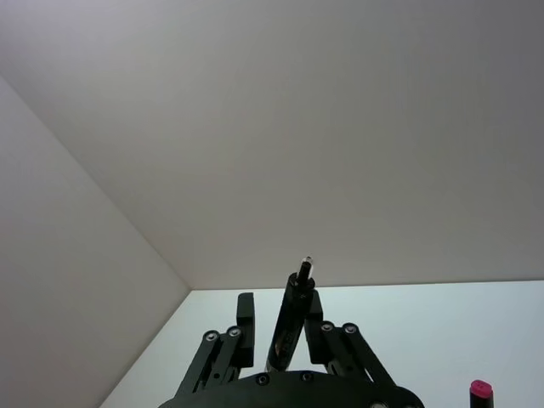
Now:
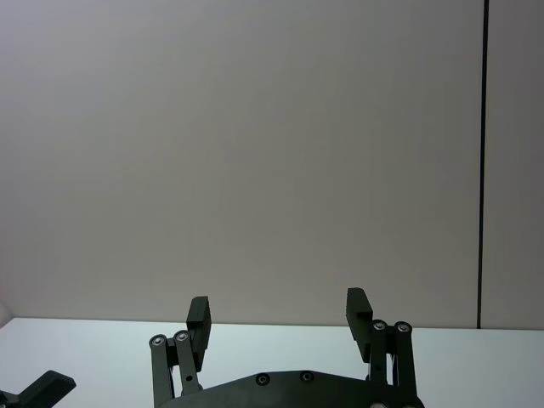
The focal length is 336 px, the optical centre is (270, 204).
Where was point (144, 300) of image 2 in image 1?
[288, 270]
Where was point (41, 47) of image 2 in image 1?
[158, 64]
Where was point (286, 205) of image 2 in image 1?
[416, 159]
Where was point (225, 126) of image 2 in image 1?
[332, 90]
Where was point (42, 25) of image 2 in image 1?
[155, 44]
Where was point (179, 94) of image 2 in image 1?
[280, 70]
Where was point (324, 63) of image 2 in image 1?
out of view
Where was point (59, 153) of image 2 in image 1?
[192, 153]
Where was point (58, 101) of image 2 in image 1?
[180, 108]
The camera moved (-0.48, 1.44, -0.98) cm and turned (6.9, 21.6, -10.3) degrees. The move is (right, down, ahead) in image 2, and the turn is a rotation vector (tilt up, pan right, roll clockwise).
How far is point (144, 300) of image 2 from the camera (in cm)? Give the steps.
In image 1: (288, 270)
Lens distortion: small
With the camera's turn undone = (288, 270) rotated by (-6.9, -21.6, 10.3) degrees = (139, 309)
Shift in y = 309 - 300 = 9 px, too small to triangulate
Depth by eye ≈ 67.1 cm
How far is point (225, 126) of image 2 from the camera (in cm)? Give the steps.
In image 1: (332, 90)
Lens distortion: small
With the camera's turn undone = (332, 90) rotated by (-6.9, -21.6, 10.3) degrees = (220, 135)
Shift in y = 135 - 126 = 9 px, too small to triangulate
Depth by eye ≈ 45.1 cm
